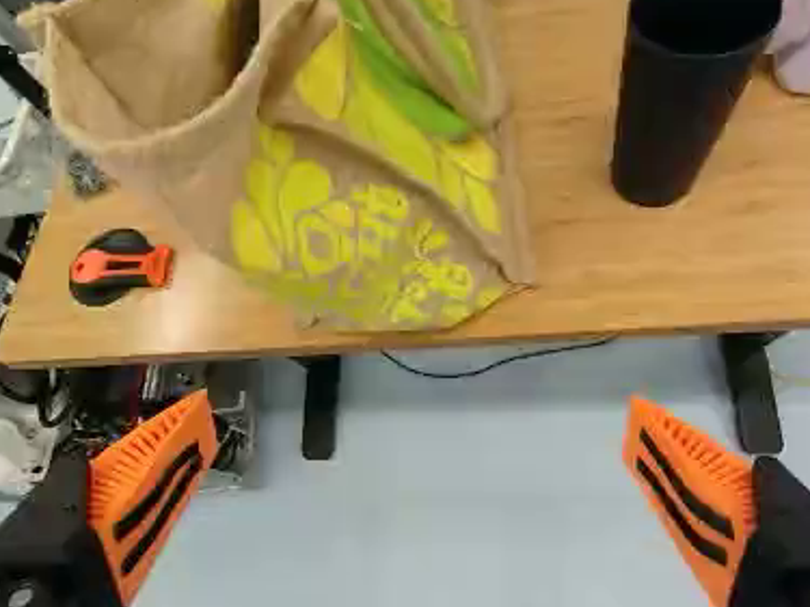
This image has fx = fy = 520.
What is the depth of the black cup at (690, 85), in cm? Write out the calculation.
True span ≈ 8.0 cm
Opposite edges: (624, 52), (732, 106)
Apparent span = √((732 − 624)² + (106 − 52)²) = 121 px
Depth = focal length × true span / apparent span = 520 × 8.0 / 121 = 34.4 cm
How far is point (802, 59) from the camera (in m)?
0.44
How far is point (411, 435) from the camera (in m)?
1.01
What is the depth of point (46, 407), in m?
0.74
